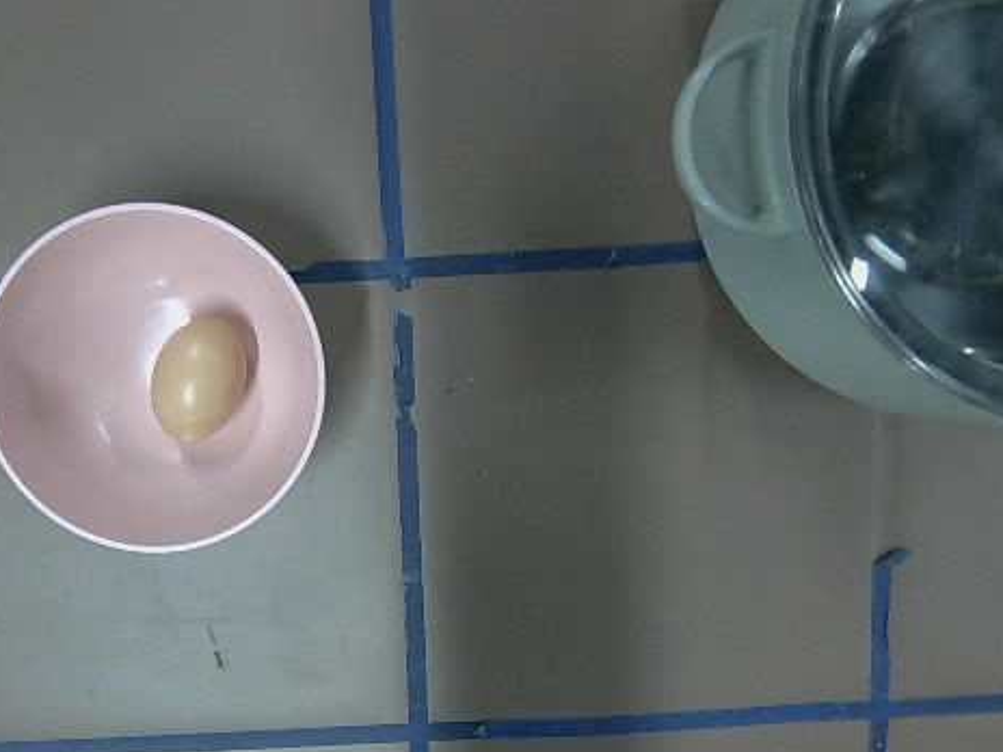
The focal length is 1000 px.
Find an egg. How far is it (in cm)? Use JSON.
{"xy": [204, 366], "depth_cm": 45.6}
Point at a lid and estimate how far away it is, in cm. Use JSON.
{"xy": [928, 37], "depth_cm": 42.9}
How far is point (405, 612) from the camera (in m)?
0.514
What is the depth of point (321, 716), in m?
0.523
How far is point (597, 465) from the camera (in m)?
0.503
